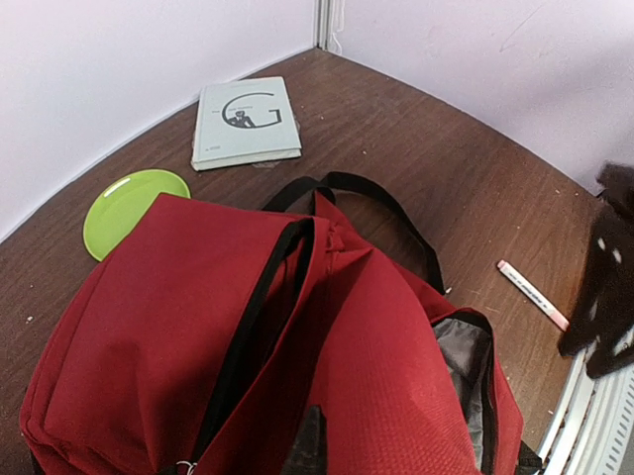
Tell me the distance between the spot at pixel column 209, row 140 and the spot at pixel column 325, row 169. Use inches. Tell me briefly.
Just about 6.8 inches.
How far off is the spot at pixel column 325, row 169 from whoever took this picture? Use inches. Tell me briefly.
Somewhere near 17.6 inches.
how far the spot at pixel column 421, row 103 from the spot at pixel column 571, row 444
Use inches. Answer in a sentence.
It's about 23.1 inches.
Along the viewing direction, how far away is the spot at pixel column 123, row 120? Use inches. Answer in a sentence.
I'd say 17.9 inches.
